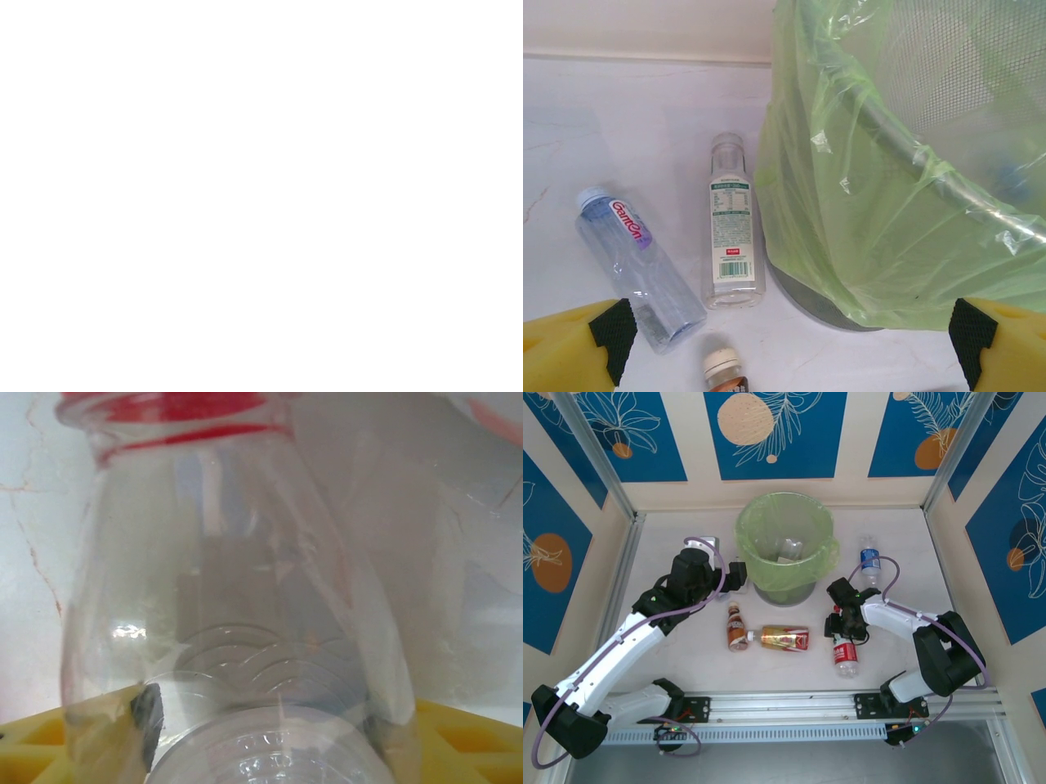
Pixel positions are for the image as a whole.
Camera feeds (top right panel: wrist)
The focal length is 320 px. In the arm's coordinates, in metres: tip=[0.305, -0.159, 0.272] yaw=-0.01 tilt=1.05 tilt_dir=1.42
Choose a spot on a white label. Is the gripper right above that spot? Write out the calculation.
White label: pixel (733, 232)
Spot straight below the gripper: (731, 376)
Offset right in the picture ≈ -0.011 m
Offset up in the picture ≈ 0.119 m
Picture right, in the arm's axes = (cos(yaw), sin(yaw)) = (cos(-0.01), sin(-0.01)) = (1.000, -0.010)
Picture up, in the arm's axes = (-sin(yaw), cos(yaw)) = (0.010, 1.000)
Move = offset right * picture right + offset up * picture up = -0.011 * (1.000, -0.010) + 0.119 * (0.010, 1.000) = (-0.010, 0.119) m
New position = tip + move = (0.305, -0.159) + (-0.010, 0.119) = (0.295, -0.040) m
Length of the move = sqrt((-0.010)^2 + 0.119^2) = 0.119 m
Lined up (within 0.02 m)? 0.119 >= 0.02, so no
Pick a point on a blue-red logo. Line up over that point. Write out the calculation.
Blue-red logo: pixel (627, 221)
Spot straight below the gripper: (731, 376)
Offset right in the picture ≈ -0.113 m
Offset up in the picture ≈ 0.129 m
Picture right, in the arm's axes = (cos(yaw), sin(yaw)) = (cos(-0.01), sin(-0.01)) = (1.000, -0.010)
Picture up, in the arm's axes = (-sin(yaw), cos(yaw)) = (0.010, 1.000)
Move = offset right * picture right + offset up * picture up = -0.113 * (1.000, -0.010) + 0.129 * (0.010, 1.000) = (-0.112, 0.130) m
New position = tip + move = (0.305, -0.159) + (-0.112, 0.130) = (0.193, -0.029) m
Length of the move = sqrt((-0.112)^2 + 0.130^2) = 0.172 m
Lined up to begin with (within 0.02 m)? 0.172 >= 0.02, so no
